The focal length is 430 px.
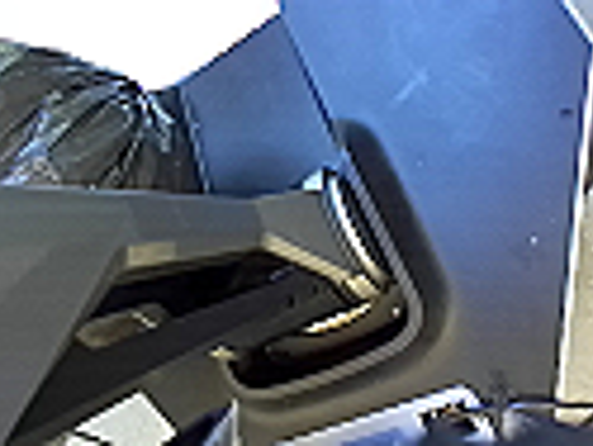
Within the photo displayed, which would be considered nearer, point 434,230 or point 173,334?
point 173,334

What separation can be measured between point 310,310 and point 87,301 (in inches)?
8.69

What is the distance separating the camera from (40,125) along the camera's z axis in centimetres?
34.2

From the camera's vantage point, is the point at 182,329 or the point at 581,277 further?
the point at 581,277

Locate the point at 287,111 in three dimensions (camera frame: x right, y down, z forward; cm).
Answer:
(-1.1, -13.2, 50.9)

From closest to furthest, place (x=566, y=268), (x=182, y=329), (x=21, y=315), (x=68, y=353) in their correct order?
(x=21, y=315) < (x=68, y=353) < (x=182, y=329) < (x=566, y=268)

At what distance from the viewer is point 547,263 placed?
0.34m

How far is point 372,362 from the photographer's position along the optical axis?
1.219 ft

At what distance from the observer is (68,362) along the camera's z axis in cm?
15.5

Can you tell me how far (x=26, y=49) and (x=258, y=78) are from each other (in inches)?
9.82

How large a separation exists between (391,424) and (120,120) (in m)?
0.35

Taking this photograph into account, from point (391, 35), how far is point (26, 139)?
34.4cm

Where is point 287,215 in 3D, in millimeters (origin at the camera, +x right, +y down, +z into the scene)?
(-7, -5, 309)

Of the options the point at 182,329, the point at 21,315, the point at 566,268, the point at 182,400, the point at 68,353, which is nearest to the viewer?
the point at 21,315

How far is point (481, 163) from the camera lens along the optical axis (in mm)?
377

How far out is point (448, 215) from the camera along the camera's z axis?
0.38 m

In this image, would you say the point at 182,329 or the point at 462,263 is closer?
the point at 182,329

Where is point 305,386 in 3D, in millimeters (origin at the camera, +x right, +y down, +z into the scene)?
(9, 152, 396)

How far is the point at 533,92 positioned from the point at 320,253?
243mm

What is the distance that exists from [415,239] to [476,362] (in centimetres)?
11.7

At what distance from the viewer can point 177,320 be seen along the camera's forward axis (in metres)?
0.20

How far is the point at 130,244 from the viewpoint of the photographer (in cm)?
17.3

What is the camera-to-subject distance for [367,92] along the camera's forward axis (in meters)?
0.44
